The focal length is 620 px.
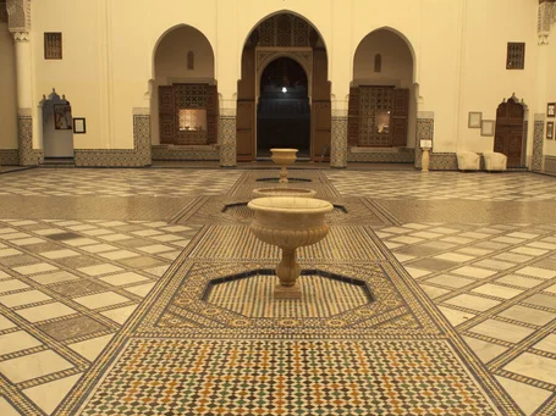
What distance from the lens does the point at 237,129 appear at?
13.3m

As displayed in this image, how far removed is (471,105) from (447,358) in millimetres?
10134

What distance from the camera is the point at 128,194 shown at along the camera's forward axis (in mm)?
7804

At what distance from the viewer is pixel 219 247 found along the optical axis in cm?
468

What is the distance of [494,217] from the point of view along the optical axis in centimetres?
620

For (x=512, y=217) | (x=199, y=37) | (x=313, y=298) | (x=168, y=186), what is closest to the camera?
(x=313, y=298)

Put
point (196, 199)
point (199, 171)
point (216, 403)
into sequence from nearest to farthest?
point (216, 403)
point (196, 199)
point (199, 171)

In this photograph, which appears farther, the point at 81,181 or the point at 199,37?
the point at 199,37

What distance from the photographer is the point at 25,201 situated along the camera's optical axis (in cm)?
706

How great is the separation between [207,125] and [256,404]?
11974 mm

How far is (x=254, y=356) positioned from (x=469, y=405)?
2.85 ft

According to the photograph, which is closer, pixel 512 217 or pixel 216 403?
pixel 216 403

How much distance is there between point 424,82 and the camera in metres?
11.8

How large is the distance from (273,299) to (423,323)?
845 mm

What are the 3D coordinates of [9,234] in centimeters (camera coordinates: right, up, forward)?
(-221, -22, 510)

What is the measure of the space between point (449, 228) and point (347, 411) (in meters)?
3.77

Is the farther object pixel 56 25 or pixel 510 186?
pixel 56 25

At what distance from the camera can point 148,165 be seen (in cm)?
1205

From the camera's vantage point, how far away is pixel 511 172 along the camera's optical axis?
11.6 metres

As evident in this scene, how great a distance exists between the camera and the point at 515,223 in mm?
5845

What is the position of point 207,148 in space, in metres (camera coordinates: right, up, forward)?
(-1.57, 1.32, 13.67)

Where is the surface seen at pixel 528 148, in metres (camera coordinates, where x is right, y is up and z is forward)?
(4.82, 1.15, 11.82)

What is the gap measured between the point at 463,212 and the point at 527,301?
322cm
